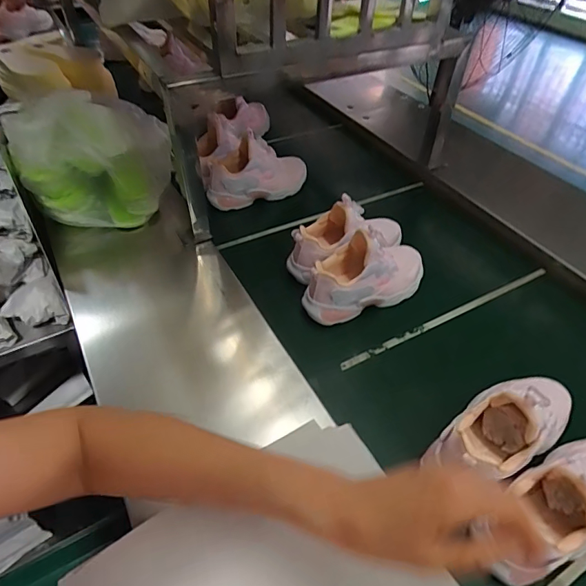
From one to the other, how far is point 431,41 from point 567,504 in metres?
0.682

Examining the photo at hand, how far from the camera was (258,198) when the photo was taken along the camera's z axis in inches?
33.79

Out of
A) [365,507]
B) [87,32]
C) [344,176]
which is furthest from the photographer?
[87,32]

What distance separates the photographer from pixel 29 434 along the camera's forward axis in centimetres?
31.8

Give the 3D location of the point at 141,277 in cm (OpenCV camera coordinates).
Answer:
(-30.5, -3.1, 86.0)

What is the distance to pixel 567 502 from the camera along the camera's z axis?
427 mm

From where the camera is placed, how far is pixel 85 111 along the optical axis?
2.386ft

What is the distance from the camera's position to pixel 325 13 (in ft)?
1.912

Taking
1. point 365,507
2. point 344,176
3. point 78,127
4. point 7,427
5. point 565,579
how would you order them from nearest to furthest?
1. point 365,507
2. point 7,427
3. point 565,579
4. point 78,127
5. point 344,176

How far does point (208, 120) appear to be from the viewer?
101.1 centimetres

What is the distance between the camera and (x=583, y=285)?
2.339 ft

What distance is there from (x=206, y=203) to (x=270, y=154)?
167mm

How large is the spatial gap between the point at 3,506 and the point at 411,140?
1376 millimetres

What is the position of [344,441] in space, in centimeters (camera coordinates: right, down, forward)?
(5.4, 15.6, 44.9)

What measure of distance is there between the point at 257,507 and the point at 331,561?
3.51 inches

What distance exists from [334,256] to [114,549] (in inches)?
17.75

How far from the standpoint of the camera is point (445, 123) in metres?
0.862

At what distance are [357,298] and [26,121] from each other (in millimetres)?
578

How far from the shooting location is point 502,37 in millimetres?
1406

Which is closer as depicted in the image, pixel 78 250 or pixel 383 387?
pixel 383 387

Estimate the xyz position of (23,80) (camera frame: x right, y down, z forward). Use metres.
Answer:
(-0.582, -0.458, 0.920)

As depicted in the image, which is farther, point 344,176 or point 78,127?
point 344,176

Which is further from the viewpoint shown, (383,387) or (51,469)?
(383,387)
